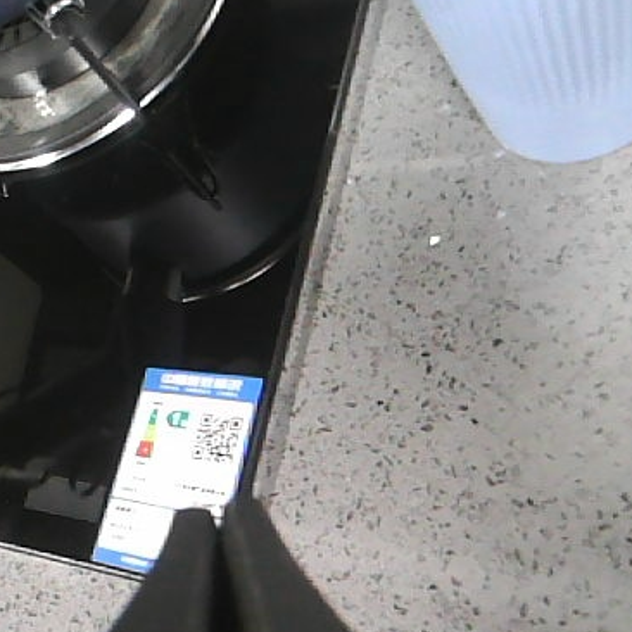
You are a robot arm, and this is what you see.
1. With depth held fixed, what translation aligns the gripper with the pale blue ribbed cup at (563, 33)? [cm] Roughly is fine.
8 to the right and 7 up
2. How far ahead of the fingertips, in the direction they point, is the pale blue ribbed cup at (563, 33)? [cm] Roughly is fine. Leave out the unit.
11
